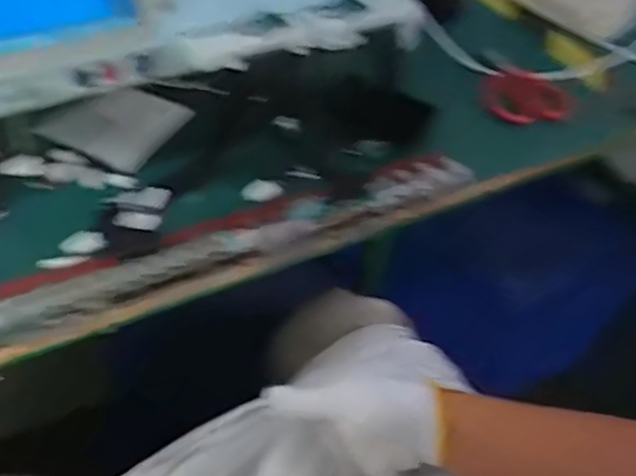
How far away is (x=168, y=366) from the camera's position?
0.882 metres

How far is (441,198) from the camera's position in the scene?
60.7 centimetres

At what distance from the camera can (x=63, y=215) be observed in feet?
1.859

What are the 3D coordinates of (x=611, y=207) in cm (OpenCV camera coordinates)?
(44.5, -4.7, 102.5)

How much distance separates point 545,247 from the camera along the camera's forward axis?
1045 mm

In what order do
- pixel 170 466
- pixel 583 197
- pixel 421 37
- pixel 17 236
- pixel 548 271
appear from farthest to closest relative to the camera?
pixel 548 271, pixel 583 197, pixel 421 37, pixel 17 236, pixel 170 466

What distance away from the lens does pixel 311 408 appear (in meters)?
0.520

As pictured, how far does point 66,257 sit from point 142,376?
40.5cm

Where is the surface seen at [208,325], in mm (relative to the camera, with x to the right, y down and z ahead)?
(-142, 114, 873)

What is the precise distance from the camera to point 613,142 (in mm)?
746

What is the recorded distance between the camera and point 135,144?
633 millimetres

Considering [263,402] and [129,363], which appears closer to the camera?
[263,402]

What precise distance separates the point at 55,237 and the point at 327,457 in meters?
0.287

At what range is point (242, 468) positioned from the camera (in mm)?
504

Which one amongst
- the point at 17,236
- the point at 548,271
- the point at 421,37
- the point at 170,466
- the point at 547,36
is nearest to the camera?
the point at 170,466

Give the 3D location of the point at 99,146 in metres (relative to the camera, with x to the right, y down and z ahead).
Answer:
(-0.199, -0.083, 0.614)

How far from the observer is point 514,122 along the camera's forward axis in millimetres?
710

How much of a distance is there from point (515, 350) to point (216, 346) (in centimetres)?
59.3

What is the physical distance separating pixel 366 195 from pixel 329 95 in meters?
0.151

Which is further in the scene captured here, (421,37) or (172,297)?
(421,37)

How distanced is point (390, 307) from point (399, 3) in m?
0.312

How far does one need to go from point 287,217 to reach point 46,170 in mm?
218

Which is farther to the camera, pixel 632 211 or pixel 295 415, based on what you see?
pixel 632 211
